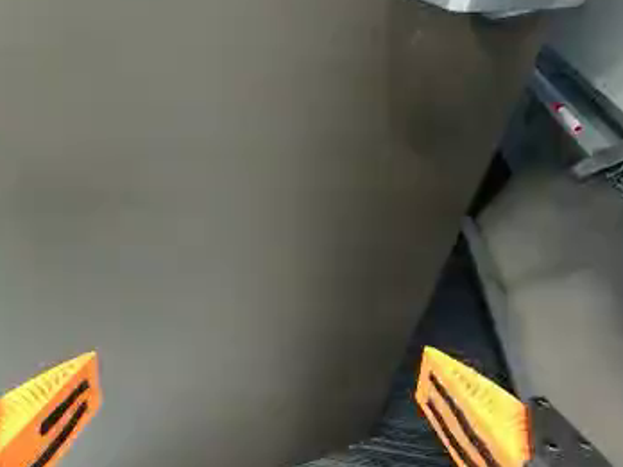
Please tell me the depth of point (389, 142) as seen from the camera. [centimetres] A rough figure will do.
49 cm
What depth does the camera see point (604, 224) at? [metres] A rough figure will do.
1.15 m
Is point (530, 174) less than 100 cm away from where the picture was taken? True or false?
false
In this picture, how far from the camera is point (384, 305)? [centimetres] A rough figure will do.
68 cm
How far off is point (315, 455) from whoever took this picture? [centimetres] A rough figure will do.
98 cm
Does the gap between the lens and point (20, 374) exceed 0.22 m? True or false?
true
